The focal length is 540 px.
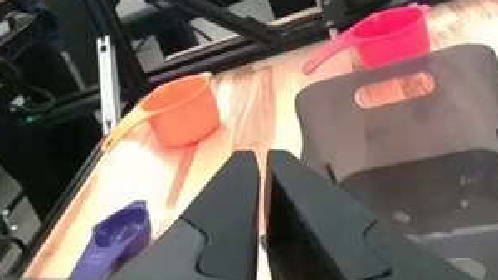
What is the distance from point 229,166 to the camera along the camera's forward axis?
0.10m

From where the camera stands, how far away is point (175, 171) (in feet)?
1.84

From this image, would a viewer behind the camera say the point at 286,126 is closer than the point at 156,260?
No

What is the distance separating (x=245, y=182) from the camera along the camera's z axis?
89 millimetres

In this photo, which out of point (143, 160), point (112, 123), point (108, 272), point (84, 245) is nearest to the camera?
point (108, 272)

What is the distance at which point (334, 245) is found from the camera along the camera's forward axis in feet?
0.23

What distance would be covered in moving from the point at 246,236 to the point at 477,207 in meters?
0.33

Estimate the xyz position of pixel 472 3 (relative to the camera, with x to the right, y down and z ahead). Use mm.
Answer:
(273, -168, 667)

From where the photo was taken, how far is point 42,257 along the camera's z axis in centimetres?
50.5

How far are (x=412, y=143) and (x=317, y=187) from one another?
33.0 cm

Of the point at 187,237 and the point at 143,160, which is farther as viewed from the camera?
the point at 143,160

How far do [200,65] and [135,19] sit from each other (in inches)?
15.28

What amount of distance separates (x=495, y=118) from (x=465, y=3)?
360mm

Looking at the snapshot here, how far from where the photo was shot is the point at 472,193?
0.38 meters

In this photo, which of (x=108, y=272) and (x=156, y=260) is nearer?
(x=156, y=260)

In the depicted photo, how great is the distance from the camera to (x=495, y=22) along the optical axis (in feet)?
1.95

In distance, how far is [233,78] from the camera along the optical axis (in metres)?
0.75

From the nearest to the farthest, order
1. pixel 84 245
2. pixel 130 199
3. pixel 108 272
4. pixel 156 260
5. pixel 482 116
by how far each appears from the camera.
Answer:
1. pixel 156 260
2. pixel 482 116
3. pixel 108 272
4. pixel 84 245
5. pixel 130 199

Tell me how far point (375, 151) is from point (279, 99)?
0.23m

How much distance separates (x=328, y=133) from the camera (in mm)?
419

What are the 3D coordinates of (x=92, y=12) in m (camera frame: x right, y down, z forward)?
(-0.230, -0.186, 0.759)

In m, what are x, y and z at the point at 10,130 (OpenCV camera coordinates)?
(-0.401, -0.017, 0.881)

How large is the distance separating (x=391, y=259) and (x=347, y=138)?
0.36 meters
